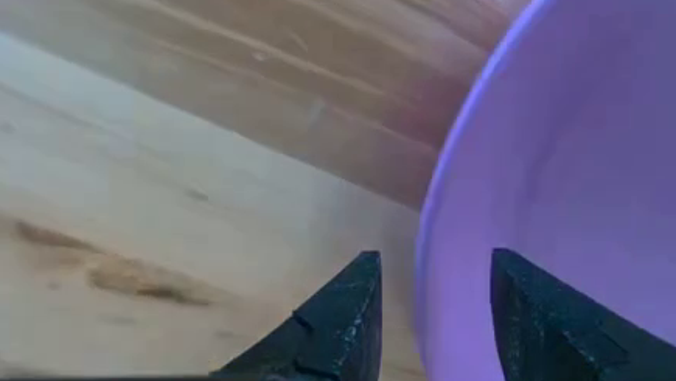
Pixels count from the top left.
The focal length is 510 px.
Q1. Okay, the spot at (x=266, y=282) versus the spot at (x=630, y=103): which one's closer to the camera?
A1. the spot at (x=630, y=103)

Q2. For this image, determine the depth of the spot at (x=482, y=265).
A2. 13.3 cm

Q3. I'm checking: the spot at (x=115, y=90) further than 6 cm from the camera? (Y/N)
A3. Y

Q4. Say the depth of the spot at (x=286, y=207).
A4. 13.6 cm

Q5. Using depth, how far is the spot at (x=630, y=103) from the spot at (x=665, y=216)?
A5. 3.9 cm

